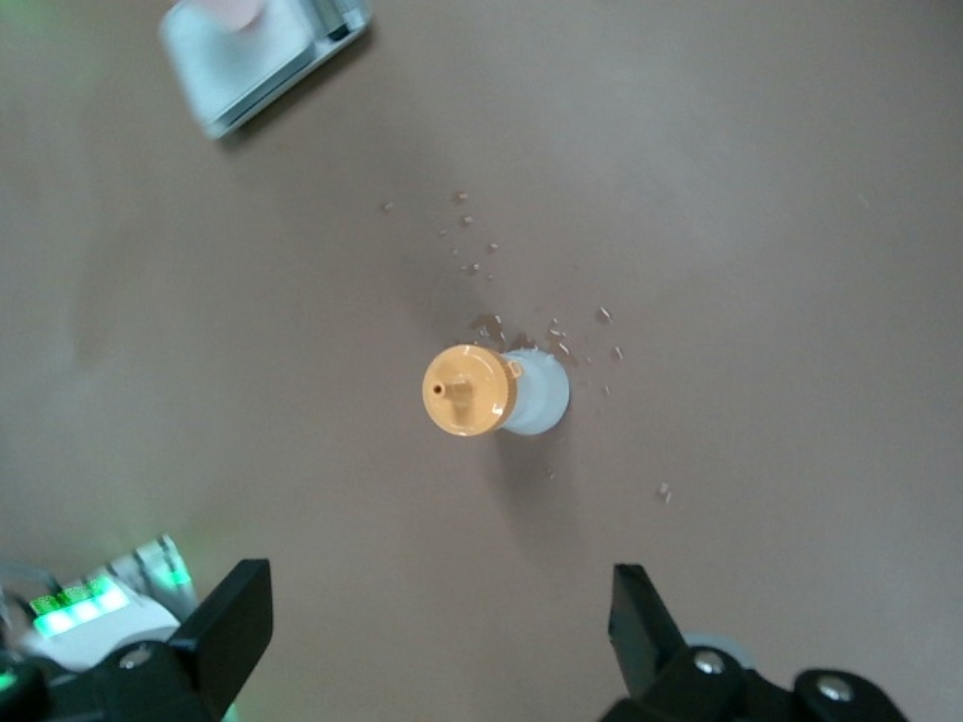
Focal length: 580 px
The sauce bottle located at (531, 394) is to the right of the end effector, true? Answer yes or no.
yes
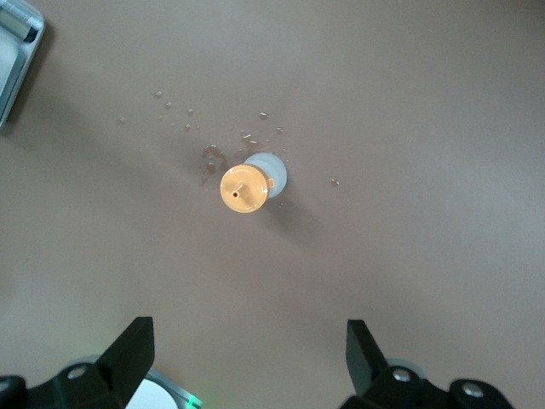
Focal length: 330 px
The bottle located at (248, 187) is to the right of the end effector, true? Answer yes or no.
no
